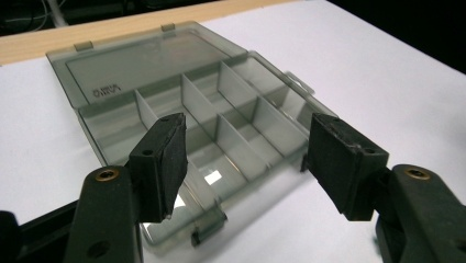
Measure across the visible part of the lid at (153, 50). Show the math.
Real span ≈ 20.2 cm
Edges: (60, 81), (213, 32)
Apparent span = √((213 - 60)² + (81 - 32)²) = 161 px
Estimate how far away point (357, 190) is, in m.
0.075
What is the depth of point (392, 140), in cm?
28.0
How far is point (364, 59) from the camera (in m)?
0.392
